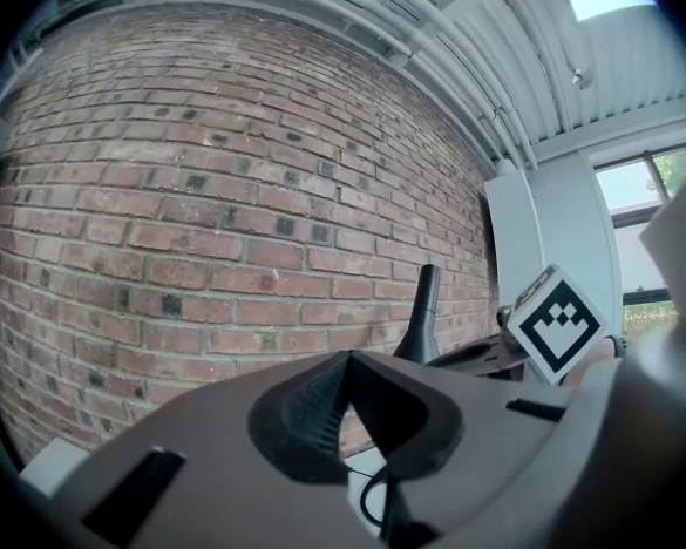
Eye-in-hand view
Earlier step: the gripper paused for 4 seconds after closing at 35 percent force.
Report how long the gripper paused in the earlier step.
4 seconds

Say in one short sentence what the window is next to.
The window is next to a white wall panel.

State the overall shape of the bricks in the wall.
Rectangular blocks

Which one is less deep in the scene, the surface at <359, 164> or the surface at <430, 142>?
The surface at <359, 164> is nearer the lens.

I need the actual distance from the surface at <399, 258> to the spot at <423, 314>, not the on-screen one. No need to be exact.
Around 0.24 meters.

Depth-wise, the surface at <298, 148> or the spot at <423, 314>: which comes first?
The nearer one is the spot at <423, 314>.

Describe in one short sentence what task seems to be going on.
A gripper is being held up near a brick wall, with no clear task under way.

